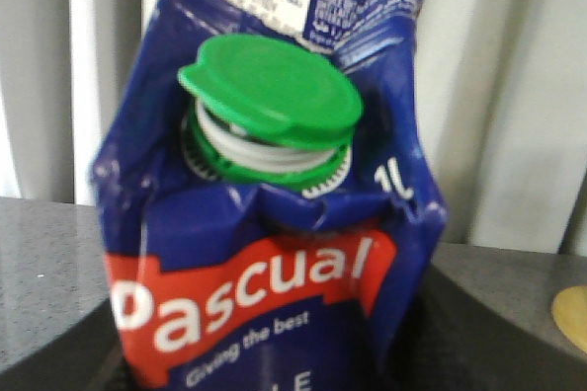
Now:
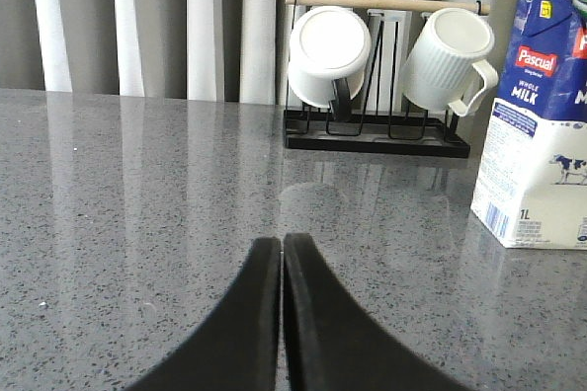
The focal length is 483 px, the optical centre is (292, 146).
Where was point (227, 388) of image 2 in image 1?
on the gripper
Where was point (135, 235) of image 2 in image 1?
out of view
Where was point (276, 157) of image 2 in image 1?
hidden
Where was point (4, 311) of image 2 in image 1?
out of view
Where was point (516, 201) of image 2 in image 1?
out of view
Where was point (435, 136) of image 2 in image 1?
hidden
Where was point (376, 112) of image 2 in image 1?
hidden
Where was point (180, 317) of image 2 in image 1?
out of view
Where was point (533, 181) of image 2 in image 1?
out of view
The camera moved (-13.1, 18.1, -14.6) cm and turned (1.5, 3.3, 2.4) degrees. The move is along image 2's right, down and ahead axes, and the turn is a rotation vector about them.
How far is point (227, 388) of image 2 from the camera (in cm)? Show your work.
Same point in image 1: it moves with the camera, so can't triangulate
Depth by eye: about 6.1 cm
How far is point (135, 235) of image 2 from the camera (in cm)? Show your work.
Same point in image 1: out of view, so can't triangulate
Depth by eye: about 38.1 cm
